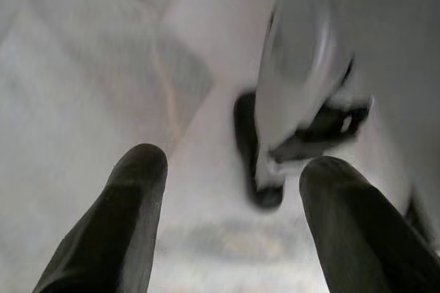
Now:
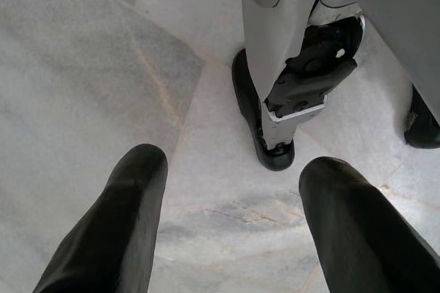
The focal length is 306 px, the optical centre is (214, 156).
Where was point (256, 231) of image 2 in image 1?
[232, 261]
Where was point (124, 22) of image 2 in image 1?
[150, 31]
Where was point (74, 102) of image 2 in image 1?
[83, 92]
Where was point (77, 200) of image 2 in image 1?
[56, 191]
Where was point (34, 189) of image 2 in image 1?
[16, 171]
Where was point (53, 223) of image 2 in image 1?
[24, 211]
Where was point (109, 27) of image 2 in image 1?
[135, 32]
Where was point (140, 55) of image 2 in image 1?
[157, 62]
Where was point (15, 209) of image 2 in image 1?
out of view
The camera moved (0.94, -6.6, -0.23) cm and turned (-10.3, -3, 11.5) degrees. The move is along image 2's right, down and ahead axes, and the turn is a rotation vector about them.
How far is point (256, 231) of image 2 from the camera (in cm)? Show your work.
In image 1: (232, 261)
Lens distortion: small
Corrected for the turn = (232, 261) rotated by (10.3, 3, -11.5) degrees = (261, 196)
Disparity in y = 196 - 231 = -35 px
Pixels from centre = 196 - 156 = 40 px
Depth = (focal length * move down - pixels from centre * move ahead) / disparity = (306 * (-6.6) - 40 * (-0.23)) / (-35) = (-2019.6 - (-9.2)) / (-35) = -2010.4 / (-35) = 57.4 cm
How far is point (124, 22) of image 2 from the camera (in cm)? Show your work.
In image 1: (150, 31)
Lens distortion: small
Corrected for the turn = (150, 31) rotated by (10.3, 3, -11.5) degrees = (130, -21)
Disparity in y = -21 - 22 = -43 px
Pixels from centre = -21 - 156 = -177 px
Depth = (focal length * move down - pixels from centre * move ahead) / disparity = (306 * (-6.6) - (-177) * (-0.23)) / (-43) = (-2019.6 - 40.71) / (-43) = -2060.31 / (-43) = 47.9 cm
